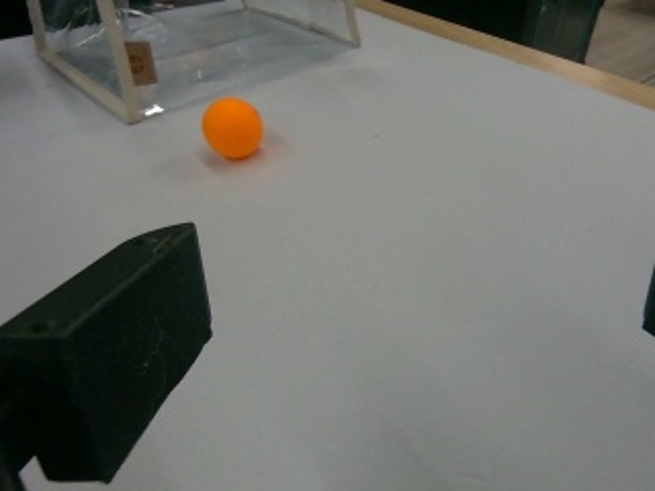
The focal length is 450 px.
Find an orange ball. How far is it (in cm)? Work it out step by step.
Location: (234, 129)
Opposite edges: (203, 128), (263, 128)
Size in the image = 263 - 203 = 60 px
Actual size ≈ 3.8 cm
Depth = focal length × actual size / size in the image = 450 × 3.8 / 60 = 28.5 cm
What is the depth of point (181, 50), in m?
0.465
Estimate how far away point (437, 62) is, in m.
0.450
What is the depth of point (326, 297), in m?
0.225
